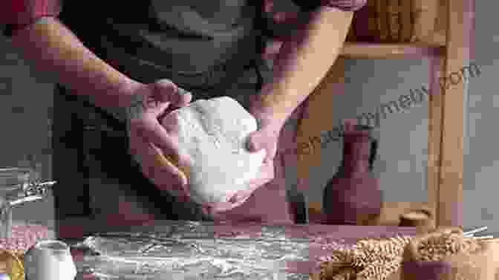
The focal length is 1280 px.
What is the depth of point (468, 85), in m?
2.992
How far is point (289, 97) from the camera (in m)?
2.710
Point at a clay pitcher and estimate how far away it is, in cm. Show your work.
Location: (354, 181)
Edges: (348, 223), (361, 125)
Apparent size = sqrt((361 - 348)^2 + (223 - 125)^2) = 99 px
Physical size: about 22.4 cm
Depth = focal length * physical size / apparent size = 1280 * 22.4 / 99 = 289.6 cm
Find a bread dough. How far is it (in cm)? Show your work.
Location: (217, 148)
Edges: (208, 99), (226, 200)
Apparent size = sqrt((226 - 208)^2 + (200 - 99)^2) = 103 px
Physical size: about 20.9 cm
Depth = focal length * physical size / apparent size = 1280 * 20.9 / 103 = 259.7 cm
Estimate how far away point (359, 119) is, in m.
3.044
